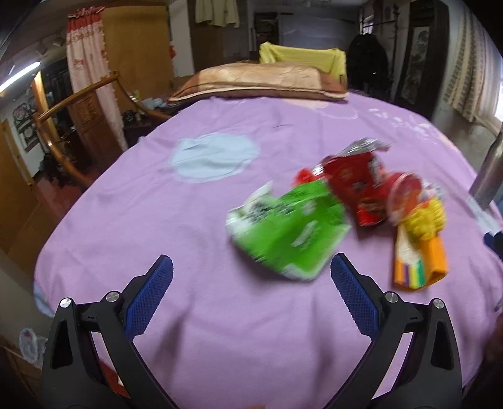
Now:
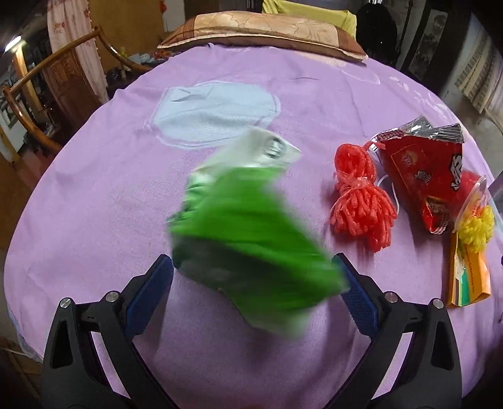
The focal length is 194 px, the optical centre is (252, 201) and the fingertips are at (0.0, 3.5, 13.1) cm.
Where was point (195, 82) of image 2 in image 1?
[200, 134]
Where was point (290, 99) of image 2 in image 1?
[267, 144]
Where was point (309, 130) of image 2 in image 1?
[275, 166]
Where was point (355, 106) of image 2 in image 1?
[322, 142]
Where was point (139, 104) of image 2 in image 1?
[159, 150]
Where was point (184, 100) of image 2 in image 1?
[192, 148]
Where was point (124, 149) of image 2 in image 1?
[150, 181]
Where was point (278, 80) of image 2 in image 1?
[262, 129]
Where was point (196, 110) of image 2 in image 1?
[200, 156]
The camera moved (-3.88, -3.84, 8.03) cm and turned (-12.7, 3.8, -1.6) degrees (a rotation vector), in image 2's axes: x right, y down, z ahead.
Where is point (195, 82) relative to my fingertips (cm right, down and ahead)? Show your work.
In image 1: (200, 134)
Lens distortion: too large to triangulate
Depth by eye ≈ 23.9 cm
Right of the camera ≈ -8.4 cm
Down from the camera ≈ -17.6 cm
From the fingertips = (right, down, depth) - fingertips = (-8.4, -17.6, 23.9) - (0.0, 3.5, 13.1) = (-8.4, -21.1, 10.8) cm
If I closed now, would that point be between the fingertips? no
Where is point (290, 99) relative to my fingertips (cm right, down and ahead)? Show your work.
In image 1: (267, 144)
Lens distortion: too large to triangulate
Depth by eye ≈ 22.1 cm
Right of the camera ≈ 4.9 cm
Down from the camera ≈ -13.1 cm
From the fingertips = (right, down, depth) - fingertips = (4.9, -13.1, 22.1) - (0.0, 3.5, 13.1) = (4.9, -16.6, 9.0) cm
If I closed now, would that point be between the fingertips? no
